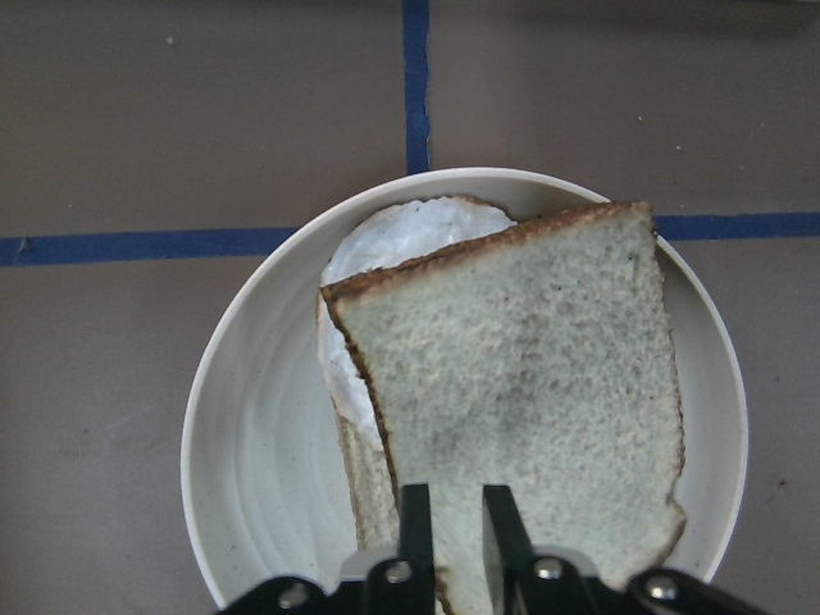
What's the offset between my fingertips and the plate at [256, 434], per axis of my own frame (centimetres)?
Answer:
Approximately 7 cm to the left, 1 cm up and 5 cm forward.
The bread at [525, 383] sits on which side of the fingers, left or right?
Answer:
Going by the photo, right.
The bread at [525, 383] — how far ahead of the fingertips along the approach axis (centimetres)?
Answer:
I'd say 3 cm.
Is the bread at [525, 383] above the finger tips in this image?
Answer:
Yes.
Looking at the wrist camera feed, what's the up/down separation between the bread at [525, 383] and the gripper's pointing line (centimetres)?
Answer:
It's 3 cm up.
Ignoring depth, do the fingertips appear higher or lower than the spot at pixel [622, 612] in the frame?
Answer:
The fingertips are higher in the frame.
